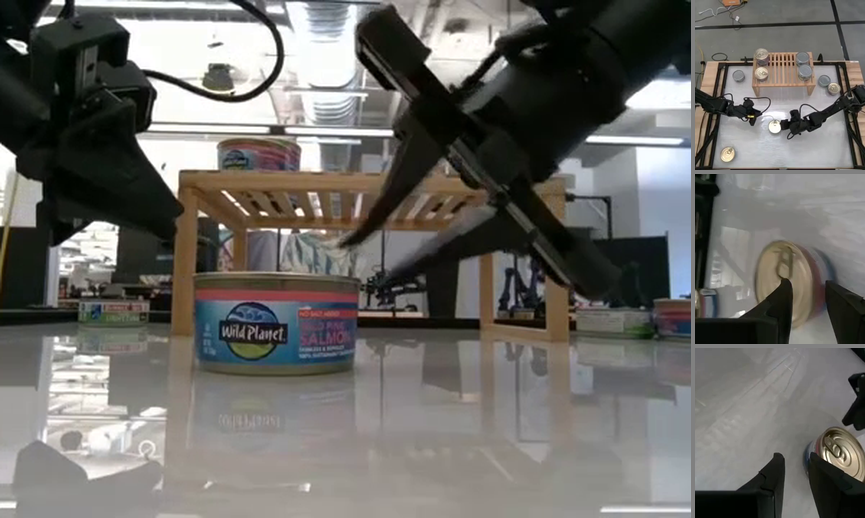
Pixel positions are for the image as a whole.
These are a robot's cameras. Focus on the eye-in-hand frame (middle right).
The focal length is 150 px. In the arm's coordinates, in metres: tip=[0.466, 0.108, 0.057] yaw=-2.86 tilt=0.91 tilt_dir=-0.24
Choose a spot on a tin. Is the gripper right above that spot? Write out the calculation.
Tin: pixel (800, 287)
Going straight down, the gripper lands at: (848, 280)
Error right in the image ~ -0.020 m
Error up in the image ~ -0.005 m
Image right, in the arm's axes = (cos(yaw), sin(yaw)) = (cos(-2.86), sin(-2.86)) = (-0.961, -0.278)
Image up, in the arm's axes = (-sin(yaw), cos(yaw)) = (0.278, -0.961)
Move = error right * image right + error up * image up = -0.020 * (-0.961, -0.278) + (-0.005) * (0.278, -0.961) = (0.018, 0.010) m
Goal = tip + move = (0.466, 0.108) + (0.018, 0.010) = (0.484, 0.118) m
Length of the move = sqrt(0.018**2 + 0.010**2) = 0.021 m
Lined up (within 0.02 m)? 0.021 >= 0.02, so no
